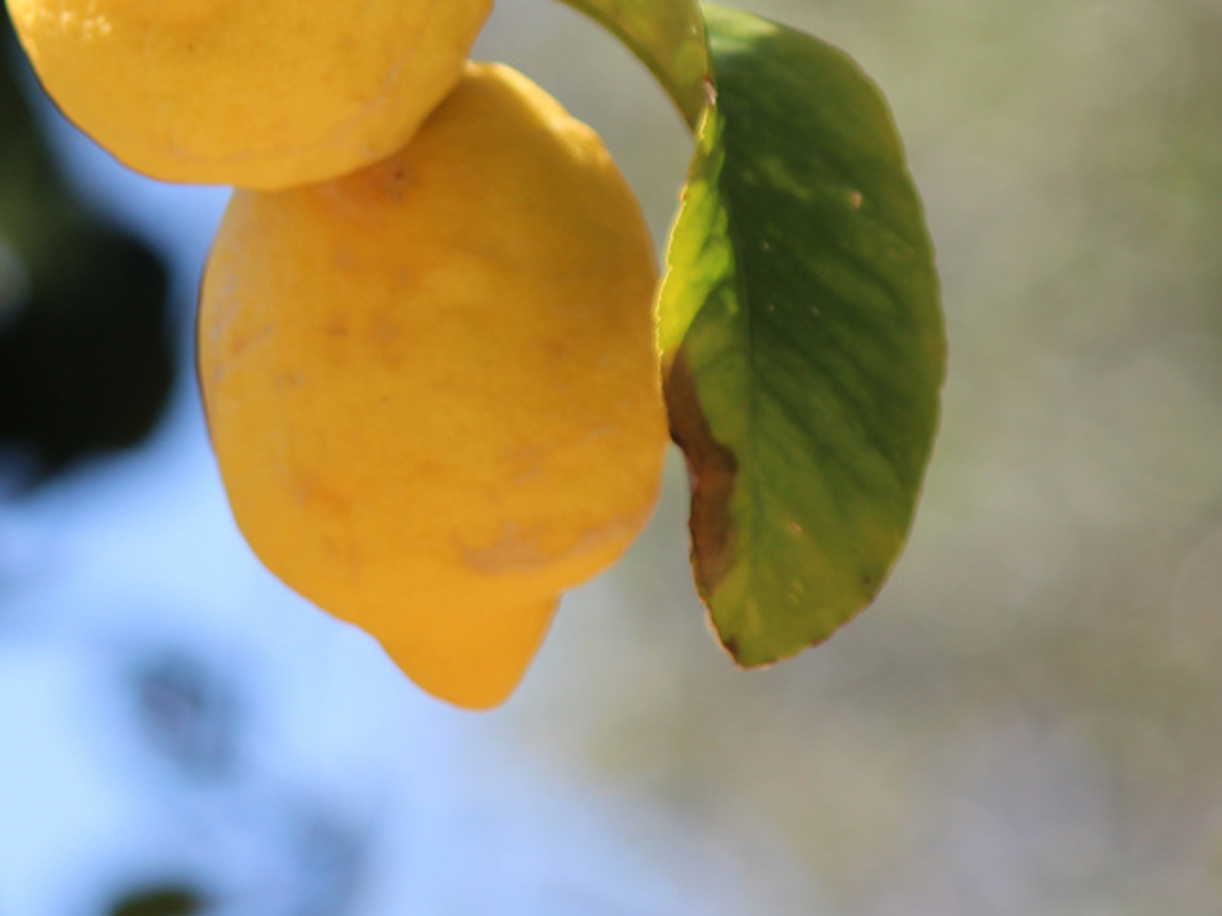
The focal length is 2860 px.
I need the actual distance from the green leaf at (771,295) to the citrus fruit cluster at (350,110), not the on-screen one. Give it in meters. As the crow flies, the green leaf at (771,295) to the citrus fruit cluster at (350,110) is 0.065 meters.
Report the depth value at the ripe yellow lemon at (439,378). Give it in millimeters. From the lens, the ripe yellow lemon at (439,378) is about 415 millimeters away.
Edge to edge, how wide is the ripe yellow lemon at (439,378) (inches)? For the ripe yellow lemon at (439,378), the width is 2.7 inches.
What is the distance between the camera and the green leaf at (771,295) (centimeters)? The distance from the camera to the green leaf at (771,295) is 40.0 centimeters.
